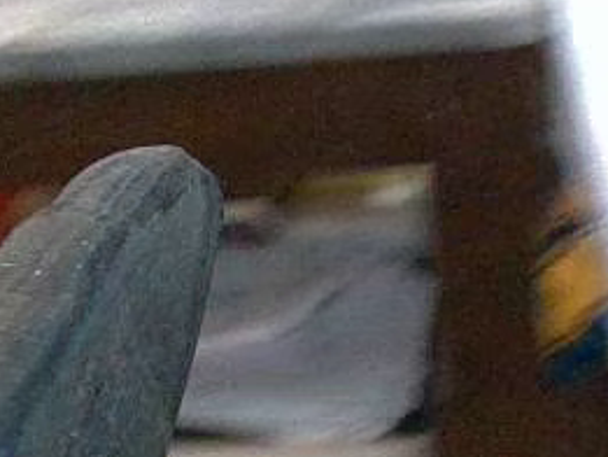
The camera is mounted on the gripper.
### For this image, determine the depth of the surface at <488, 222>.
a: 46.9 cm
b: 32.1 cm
a: 46.9 cm

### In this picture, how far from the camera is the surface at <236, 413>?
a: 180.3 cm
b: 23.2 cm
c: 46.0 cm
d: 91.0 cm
d: 91.0 cm

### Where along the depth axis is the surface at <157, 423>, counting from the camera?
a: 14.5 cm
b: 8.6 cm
b: 8.6 cm

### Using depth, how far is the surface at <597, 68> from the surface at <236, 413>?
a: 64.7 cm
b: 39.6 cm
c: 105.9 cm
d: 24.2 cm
a: 64.7 cm

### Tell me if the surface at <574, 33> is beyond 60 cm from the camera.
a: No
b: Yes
a: No

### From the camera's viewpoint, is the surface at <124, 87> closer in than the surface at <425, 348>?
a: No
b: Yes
b: Yes

